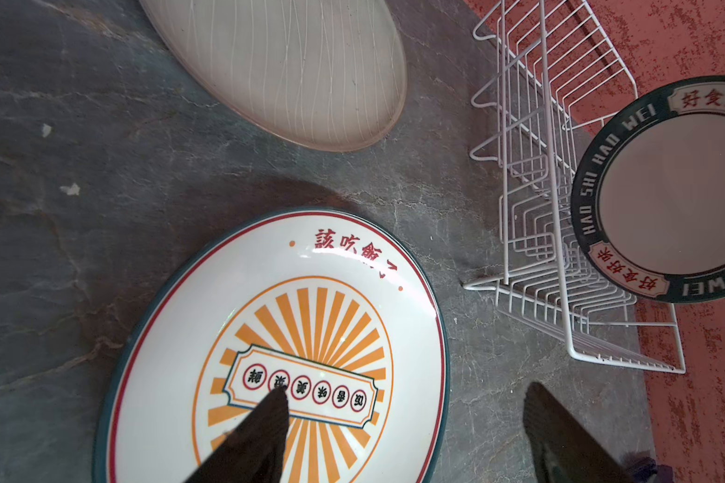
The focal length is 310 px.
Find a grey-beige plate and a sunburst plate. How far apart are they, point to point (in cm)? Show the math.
Grey-beige plate: pixel (274, 43), depth ≈ 23.2 cm
Sunburst plate: pixel (277, 357), depth ≈ 18.8 cm
Offset in the image plane ≈ 20.1 cm
Depth offset = 23.2 - 18.8 = 4.4 cm
Total distance = √(offset in the image plane² + depth offset²) = √(20.1² + 4.4²) = 20.6 cm
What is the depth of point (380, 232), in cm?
23.1
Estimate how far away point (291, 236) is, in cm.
19.6
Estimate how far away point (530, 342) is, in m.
0.391
